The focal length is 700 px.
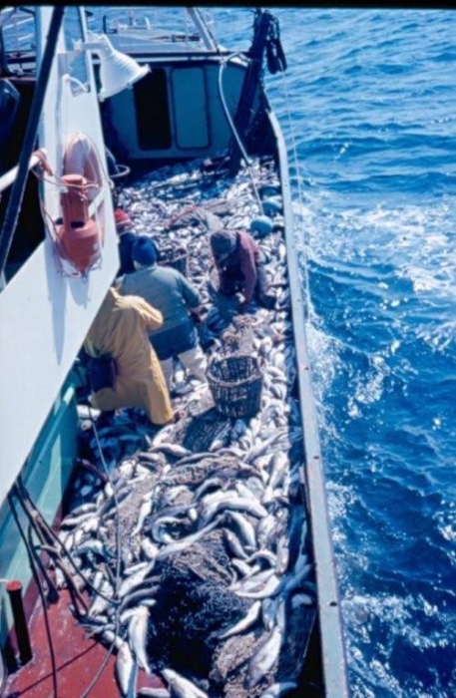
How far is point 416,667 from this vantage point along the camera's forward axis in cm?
758

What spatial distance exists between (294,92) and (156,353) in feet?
76.0

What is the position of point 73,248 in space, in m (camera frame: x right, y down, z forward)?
(-1.38, -0.89, 6.27)

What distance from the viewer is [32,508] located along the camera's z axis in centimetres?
657

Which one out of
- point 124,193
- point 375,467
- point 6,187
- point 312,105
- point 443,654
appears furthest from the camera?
point 312,105

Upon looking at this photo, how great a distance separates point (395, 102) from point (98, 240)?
73.3 feet

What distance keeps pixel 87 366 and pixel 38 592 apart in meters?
3.00

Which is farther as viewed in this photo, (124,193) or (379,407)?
(124,193)

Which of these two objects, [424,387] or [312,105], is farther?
[312,105]

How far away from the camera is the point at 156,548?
729 cm

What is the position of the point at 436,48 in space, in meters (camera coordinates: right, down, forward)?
(9.14, -13.19, 30.84)

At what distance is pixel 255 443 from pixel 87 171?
3.72 m

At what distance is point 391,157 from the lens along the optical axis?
2147 centimetres

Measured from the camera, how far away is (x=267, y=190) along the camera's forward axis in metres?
15.8

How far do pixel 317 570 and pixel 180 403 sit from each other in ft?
13.0

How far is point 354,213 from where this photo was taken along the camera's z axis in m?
18.0

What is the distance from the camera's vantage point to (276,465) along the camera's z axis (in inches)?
316

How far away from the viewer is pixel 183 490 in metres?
7.95

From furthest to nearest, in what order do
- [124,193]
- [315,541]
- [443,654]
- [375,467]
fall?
[124,193] > [375,467] > [443,654] > [315,541]

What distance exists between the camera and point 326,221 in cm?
1786

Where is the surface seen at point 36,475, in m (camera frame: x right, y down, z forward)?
(-1.90, 1.25, 7.00)

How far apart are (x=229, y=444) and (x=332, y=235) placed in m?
9.67

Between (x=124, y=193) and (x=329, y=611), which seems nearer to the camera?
(x=329, y=611)
